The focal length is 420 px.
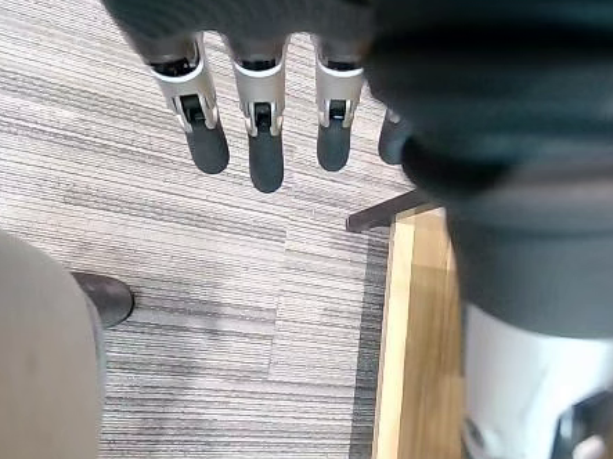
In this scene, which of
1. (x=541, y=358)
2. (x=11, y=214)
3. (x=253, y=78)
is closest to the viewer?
(x=541, y=358)

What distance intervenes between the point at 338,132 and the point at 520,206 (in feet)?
0.404

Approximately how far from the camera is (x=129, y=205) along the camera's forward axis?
0.521 metres

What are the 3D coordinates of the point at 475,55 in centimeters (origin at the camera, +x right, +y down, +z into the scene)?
(1.8, -1.8, 4.6)

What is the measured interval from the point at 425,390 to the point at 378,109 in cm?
43.2

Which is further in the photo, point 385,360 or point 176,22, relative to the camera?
point 385,360

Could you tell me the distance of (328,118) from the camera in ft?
0.535

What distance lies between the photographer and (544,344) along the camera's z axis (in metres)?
0.066

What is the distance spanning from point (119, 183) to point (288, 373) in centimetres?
34.1

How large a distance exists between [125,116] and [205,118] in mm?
448

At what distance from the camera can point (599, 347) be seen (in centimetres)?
6.5

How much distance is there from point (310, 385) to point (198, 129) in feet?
1.667

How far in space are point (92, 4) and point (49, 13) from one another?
53 millimetres

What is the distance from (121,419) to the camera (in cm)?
48.7

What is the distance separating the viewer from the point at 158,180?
540 millimetres

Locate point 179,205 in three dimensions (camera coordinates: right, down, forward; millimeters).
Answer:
(-168, -32, 546)

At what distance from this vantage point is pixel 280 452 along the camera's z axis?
0.557m

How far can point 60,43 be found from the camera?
1.686 feet

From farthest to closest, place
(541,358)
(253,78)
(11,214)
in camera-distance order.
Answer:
(11,214) → (253,78) → (541,358)

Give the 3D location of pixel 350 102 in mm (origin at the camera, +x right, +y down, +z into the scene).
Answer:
(15, -44, 147)

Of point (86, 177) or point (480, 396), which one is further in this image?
point (86, 177)

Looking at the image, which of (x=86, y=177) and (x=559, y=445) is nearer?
(x=559, y=445)

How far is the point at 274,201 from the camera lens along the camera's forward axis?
0.601 metres
